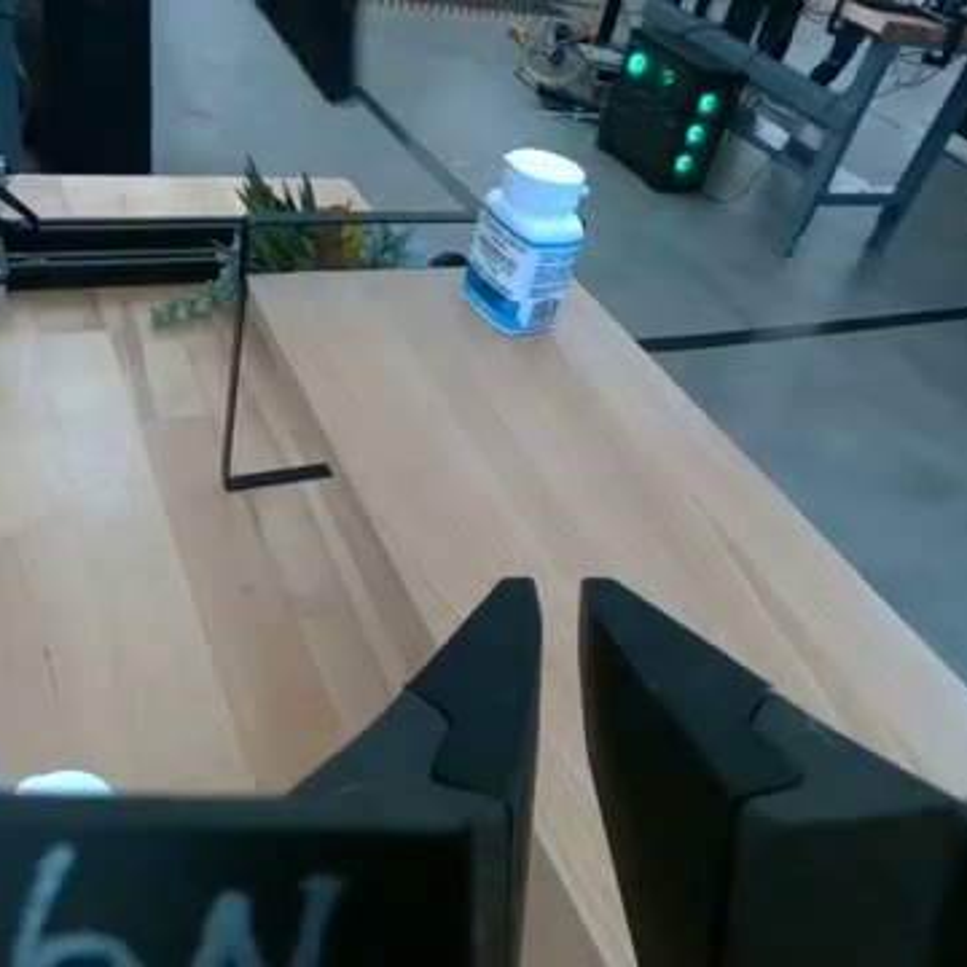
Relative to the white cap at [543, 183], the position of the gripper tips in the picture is lower.
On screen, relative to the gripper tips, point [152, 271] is higher.
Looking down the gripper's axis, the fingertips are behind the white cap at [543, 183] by 34.2 cm.
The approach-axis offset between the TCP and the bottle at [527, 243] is 34.4 cm.
